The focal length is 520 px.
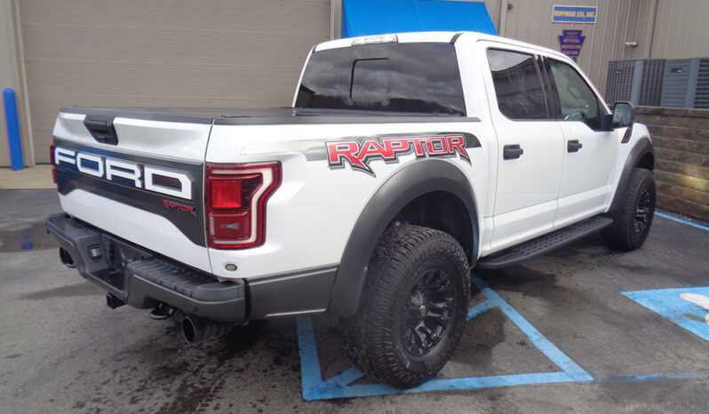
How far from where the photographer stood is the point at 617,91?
983 cm

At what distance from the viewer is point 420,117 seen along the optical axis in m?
2.76

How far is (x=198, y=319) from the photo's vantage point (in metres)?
2.19

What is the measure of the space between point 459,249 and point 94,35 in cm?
966

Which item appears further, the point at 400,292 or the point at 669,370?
the point at 669,370

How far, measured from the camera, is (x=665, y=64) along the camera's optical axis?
8758 millimetres

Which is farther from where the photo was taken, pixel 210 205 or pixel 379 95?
pixel 379 95

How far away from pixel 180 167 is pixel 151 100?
9210 millimetres

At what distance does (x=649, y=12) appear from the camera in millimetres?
12445

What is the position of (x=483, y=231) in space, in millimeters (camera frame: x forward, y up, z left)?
(3223, -153, -809)

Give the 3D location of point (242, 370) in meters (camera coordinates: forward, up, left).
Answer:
(2.92, -0.92, 0.64)

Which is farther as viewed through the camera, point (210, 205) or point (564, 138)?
point (564, 138)

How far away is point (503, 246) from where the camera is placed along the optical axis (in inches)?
136

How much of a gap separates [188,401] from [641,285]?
3667 millimetres

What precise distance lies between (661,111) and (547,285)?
4351mm

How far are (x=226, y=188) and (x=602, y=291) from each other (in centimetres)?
339

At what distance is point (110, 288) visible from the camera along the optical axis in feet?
8.20

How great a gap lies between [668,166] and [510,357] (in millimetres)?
5388

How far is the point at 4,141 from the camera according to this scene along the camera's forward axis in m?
9.79

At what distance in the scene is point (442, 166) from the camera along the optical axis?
2744 mm

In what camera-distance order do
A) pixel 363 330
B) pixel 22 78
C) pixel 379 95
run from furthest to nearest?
pixel 22 78
pixel 379 95
pixel 363 330

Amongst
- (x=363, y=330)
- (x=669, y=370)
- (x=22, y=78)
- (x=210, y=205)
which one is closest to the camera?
(x=210, y=205)

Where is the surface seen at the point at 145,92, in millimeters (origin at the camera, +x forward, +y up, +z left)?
(10297, 2283, 4183)
